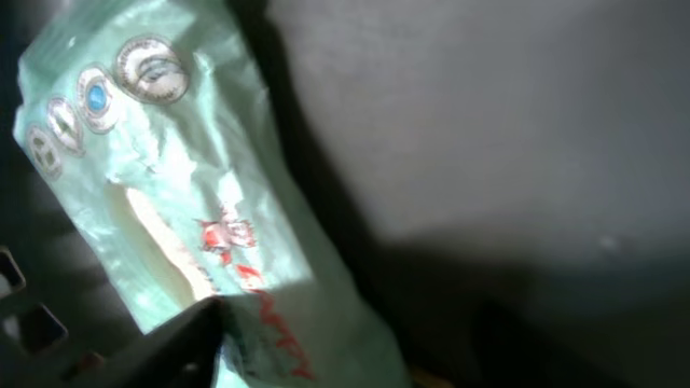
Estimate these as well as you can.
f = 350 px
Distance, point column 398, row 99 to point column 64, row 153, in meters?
Somewhere around 0.087 meters.
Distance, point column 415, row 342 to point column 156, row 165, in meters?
Somewhere around 0.085 meters.
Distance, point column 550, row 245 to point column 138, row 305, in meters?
Somewhere around 0.114 meters.
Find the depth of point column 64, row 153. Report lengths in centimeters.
It's about 9.0 centimeters away.
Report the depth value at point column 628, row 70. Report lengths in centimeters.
The camera is 6.5 centimeters from point column 628, row 70.
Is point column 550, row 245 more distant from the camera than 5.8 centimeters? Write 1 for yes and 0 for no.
1
